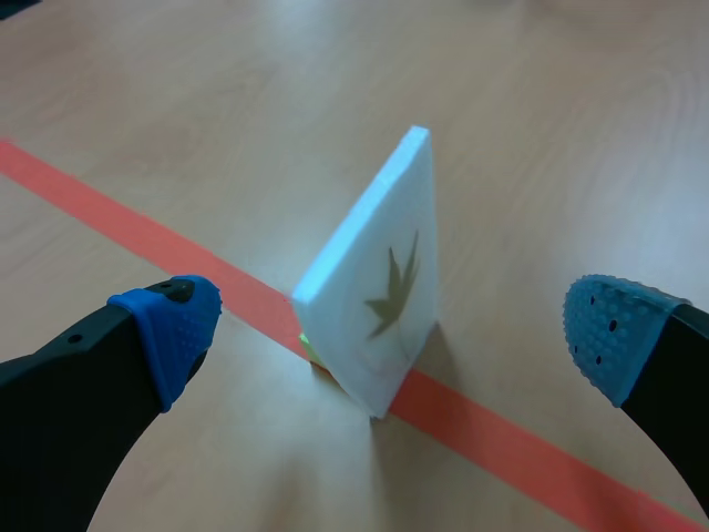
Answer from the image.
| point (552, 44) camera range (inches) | 10.7 |
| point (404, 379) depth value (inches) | 6.5 |
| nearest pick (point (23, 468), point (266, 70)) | point (23, 468) |
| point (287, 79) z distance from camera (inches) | 11.0 |
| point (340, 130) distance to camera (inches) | 9.7 |
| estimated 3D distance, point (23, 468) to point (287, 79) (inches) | 10.5 |
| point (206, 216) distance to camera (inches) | 8.7 |
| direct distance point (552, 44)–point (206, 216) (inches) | 9.3 |
